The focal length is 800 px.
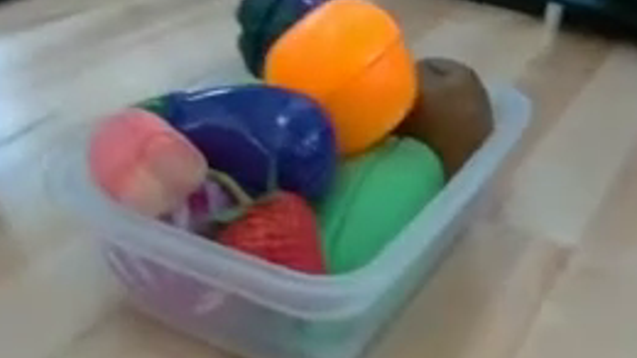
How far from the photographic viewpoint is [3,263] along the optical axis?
0.307 meters

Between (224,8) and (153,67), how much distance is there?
0.112 metres

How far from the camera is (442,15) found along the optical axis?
594mm

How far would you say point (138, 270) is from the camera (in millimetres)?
259

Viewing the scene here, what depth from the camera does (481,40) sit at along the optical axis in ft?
1.816

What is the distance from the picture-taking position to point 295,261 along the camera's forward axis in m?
0.231

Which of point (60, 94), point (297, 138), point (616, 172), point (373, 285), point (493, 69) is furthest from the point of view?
point (493, 69)

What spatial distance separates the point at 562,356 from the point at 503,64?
0.279 metres

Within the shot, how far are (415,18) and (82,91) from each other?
252 mm

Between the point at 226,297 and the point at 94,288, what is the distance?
7.7cm

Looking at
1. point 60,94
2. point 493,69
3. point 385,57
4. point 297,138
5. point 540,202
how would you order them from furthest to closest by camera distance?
point 493,69, point 60,94, point 540,202, point 385,57, point 297,138

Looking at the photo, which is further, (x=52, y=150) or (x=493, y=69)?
(x=493, y=69)

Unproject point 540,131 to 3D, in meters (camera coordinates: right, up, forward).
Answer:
(0.123, 0.026, 0.434)

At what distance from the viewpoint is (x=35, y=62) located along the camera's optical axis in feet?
1.549

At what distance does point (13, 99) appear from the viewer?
0.429 metres

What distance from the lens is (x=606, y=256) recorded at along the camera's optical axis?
13.00 inches

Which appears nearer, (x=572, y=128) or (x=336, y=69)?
(x=336, y=69)

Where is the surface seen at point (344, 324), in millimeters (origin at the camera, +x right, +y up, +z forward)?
(8, -45, 244)

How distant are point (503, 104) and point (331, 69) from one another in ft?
0.316

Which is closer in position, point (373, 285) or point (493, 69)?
point (373, 285)

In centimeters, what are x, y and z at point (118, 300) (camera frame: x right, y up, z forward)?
(-7.1, -4.4, 29.0)

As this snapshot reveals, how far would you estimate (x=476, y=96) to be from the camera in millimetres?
315

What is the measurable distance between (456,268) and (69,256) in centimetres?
15.1
